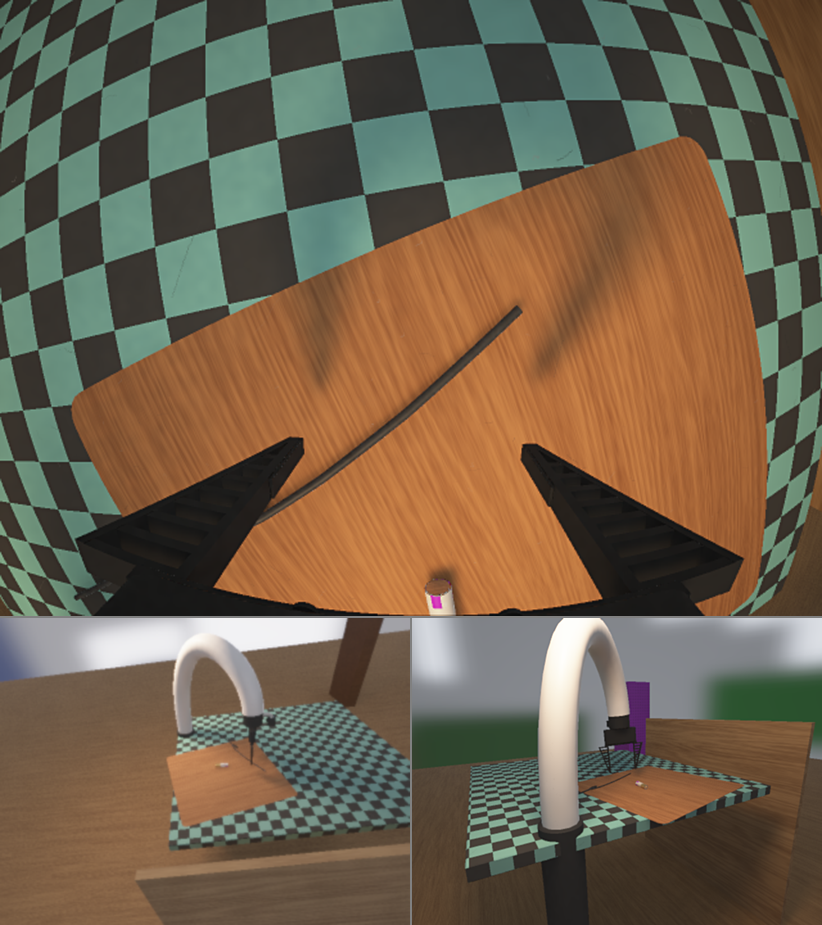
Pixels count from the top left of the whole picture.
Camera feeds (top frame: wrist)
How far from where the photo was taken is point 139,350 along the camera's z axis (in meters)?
0.169

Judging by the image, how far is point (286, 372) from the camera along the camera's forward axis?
0.173 m

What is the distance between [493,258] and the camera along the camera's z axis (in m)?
0.175

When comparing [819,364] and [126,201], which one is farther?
[819,364]

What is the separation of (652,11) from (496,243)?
198 mm

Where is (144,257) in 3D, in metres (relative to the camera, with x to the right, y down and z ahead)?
(-0.133, -0.025, 0.167)

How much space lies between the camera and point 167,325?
0.170m

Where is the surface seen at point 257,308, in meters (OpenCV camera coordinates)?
(-0.069, 0.000, 0.171)

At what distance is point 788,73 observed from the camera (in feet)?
0.852

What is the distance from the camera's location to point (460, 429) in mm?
178

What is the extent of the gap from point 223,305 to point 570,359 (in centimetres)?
16.5

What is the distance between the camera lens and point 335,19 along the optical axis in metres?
0.165

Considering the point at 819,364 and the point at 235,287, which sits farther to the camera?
the point at 819,364

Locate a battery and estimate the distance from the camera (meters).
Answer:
(440, 597), 0.169 meters

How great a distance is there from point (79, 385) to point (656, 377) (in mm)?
317

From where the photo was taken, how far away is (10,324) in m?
0.163

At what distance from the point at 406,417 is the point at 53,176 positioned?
0.247 meters
